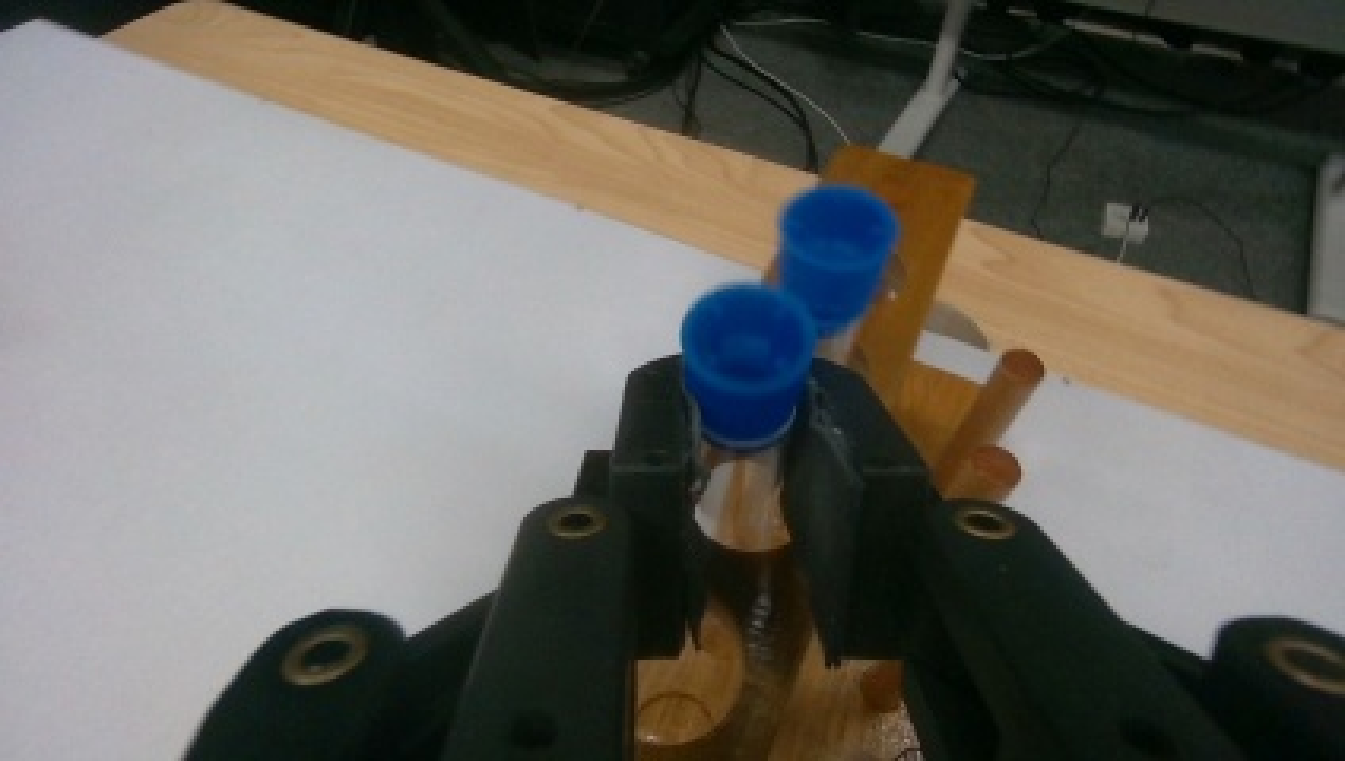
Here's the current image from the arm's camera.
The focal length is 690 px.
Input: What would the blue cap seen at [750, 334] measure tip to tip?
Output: 0.8 inches
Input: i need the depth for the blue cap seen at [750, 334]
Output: 3.2 inches
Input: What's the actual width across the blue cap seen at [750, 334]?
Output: 0.6 inches
